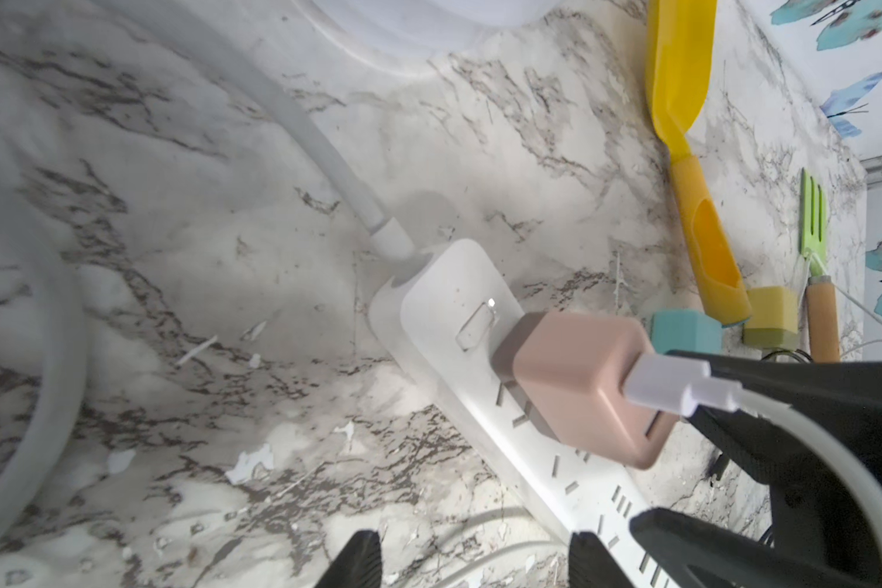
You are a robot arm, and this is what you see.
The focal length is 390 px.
- the yellow trowel at pixel (688, 58) relative to gripper (cm; count right and up and forward as positive): +13.0, +11.4, +21.4
- side shift to align with the white power strip at pixel (451, 307) (cm; positive means right): -0.6
- side offset from the gripper to the pink USB adapter at pixel (579, 379) (cm; positive means right): +3.0
- the pink USB adapter at pixel (579, 379) distance from lens (cm): 10.9
- the white power strip at pixel (451, 307) vert. offset from the gripper axis, wrist cam (cm; count up as positive): +3.5
- the white power strip at pixel (451, 307) range from camera (cm): 12.7
